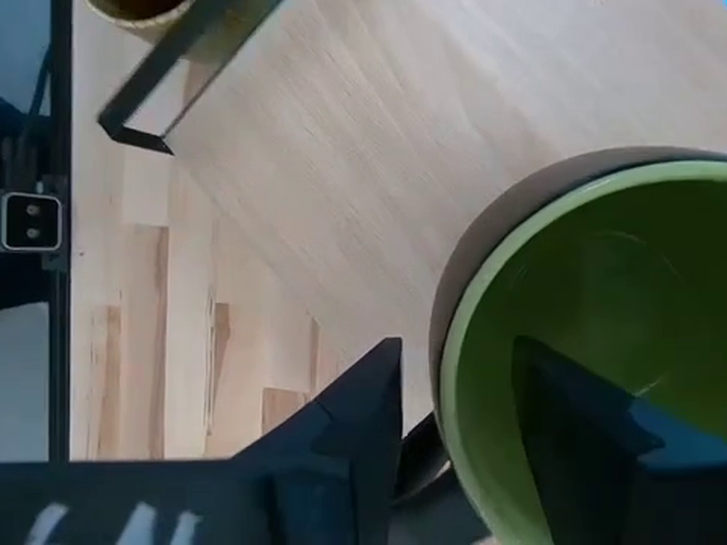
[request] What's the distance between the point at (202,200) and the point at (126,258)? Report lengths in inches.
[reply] 3.3
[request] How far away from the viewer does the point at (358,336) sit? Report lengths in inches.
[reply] 8.4
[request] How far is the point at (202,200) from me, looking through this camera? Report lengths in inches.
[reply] 15.6
